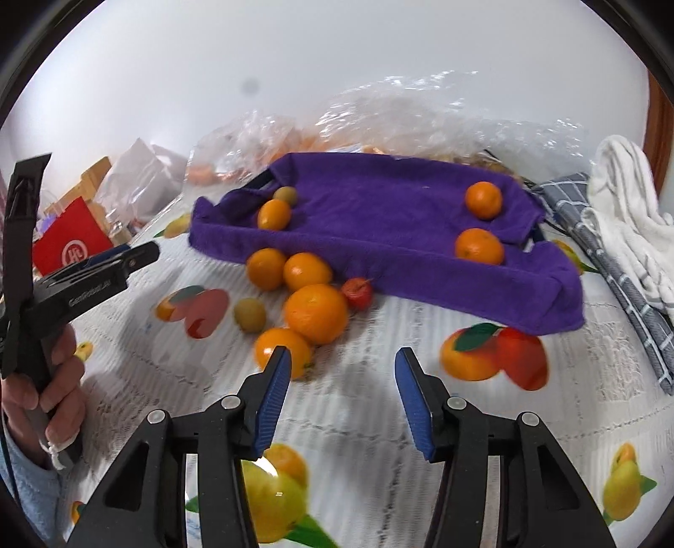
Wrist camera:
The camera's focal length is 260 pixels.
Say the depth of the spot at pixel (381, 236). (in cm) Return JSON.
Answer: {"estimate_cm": 23.8}
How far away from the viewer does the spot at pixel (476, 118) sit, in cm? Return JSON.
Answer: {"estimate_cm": 27.1}
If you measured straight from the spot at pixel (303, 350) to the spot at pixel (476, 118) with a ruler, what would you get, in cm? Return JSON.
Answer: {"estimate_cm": 36.6}
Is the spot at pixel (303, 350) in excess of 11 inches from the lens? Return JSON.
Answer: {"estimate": false}
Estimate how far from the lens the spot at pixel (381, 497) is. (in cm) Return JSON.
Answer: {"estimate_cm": 9.8}
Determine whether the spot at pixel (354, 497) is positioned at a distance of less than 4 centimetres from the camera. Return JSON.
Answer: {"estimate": false}
